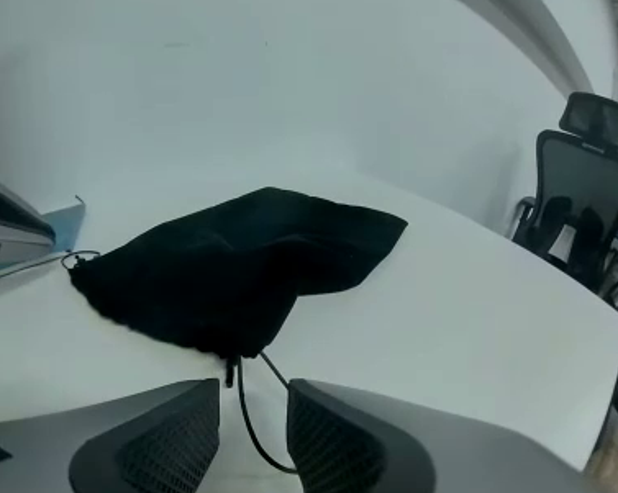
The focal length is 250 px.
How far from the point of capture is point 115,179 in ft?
1.250

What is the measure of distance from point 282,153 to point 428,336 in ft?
1.522

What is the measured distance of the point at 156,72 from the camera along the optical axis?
0.338 meters

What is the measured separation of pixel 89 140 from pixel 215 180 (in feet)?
0.864

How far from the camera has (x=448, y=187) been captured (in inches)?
34.12

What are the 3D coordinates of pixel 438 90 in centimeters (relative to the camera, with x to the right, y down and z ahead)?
(39.4, -44.9, 65.4)

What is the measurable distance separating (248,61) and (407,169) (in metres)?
0.527

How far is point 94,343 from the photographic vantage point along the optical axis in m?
0.133

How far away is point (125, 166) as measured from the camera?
38.2cm

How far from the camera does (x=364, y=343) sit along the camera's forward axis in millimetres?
182

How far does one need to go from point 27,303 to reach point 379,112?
0.752 metres

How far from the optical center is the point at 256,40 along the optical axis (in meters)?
0.395

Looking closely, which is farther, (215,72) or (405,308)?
(215,72)

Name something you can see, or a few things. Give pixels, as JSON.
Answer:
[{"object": "thin black drawstring", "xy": [248, 425]}]

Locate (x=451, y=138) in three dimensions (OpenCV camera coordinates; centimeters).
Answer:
(47.7, -35.0, 76.3)

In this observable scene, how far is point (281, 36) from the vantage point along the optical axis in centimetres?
41.2

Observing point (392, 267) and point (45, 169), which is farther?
point (45, 169)

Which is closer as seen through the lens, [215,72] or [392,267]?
[392,267]
